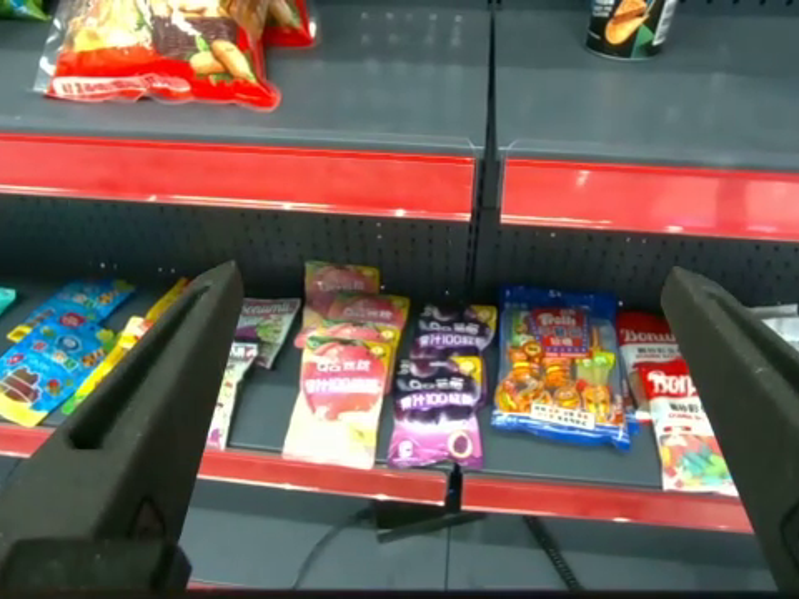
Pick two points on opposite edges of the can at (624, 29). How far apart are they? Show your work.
Real size ≈ 6.2 cm
Endpoints: (588, 29), (668, 29)
Size in the image = 668 - 588 = 80 px
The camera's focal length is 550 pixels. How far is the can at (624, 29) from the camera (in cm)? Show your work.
Distance from the camera = focal length × real size / size in the image = 550 × 6.2 / 80 = 42.6 cm
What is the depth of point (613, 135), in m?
0.355
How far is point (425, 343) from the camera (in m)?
0.742
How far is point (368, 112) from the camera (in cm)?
38.4
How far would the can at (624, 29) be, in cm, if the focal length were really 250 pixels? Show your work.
Distance from the camera = focal length × real size / size in the image = 250 × 6.2 / 80 = 19.4 cm
